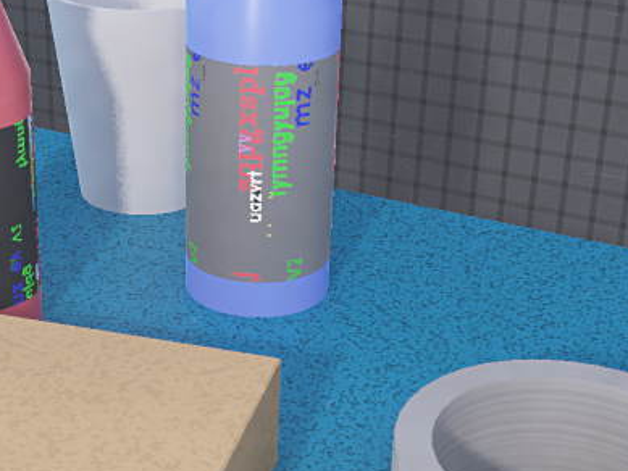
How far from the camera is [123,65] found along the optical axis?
1.858ft

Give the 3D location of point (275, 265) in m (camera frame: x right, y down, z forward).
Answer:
(-0.015, 0.011, 0.513)

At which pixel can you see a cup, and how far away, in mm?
[125, 81], 570 mm

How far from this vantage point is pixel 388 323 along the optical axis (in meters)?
0.521

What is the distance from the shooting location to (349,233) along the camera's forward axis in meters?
0.597

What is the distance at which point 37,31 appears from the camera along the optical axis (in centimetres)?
103.0

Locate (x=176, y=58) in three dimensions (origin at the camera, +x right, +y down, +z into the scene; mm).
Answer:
(-59, -76, 570)

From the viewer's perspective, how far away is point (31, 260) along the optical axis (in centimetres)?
49.2

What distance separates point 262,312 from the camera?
52.1 cm

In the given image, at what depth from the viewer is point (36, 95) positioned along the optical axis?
1.055m

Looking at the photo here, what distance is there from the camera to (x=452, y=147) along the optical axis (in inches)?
36.37
